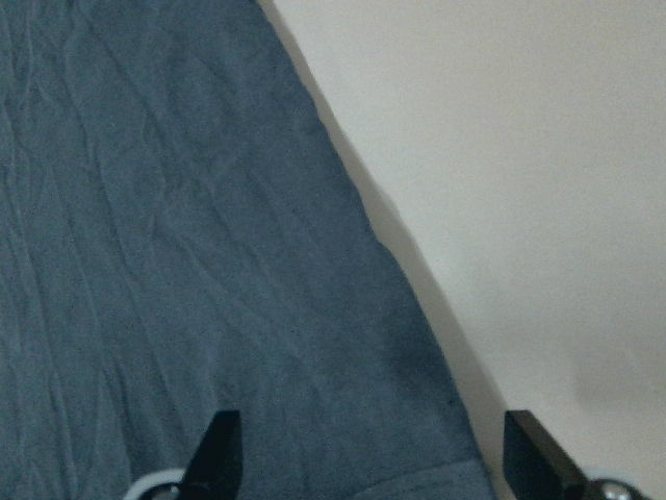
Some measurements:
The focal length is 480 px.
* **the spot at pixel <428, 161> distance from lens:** 20.3 cm.
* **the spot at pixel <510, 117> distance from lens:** 19.1 cm.
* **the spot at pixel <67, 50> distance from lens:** 30.3 cm.
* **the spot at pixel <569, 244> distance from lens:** 17.4 cm.
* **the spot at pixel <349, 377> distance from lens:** 19.5 cm.
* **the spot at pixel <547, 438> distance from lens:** 11.7 cm.
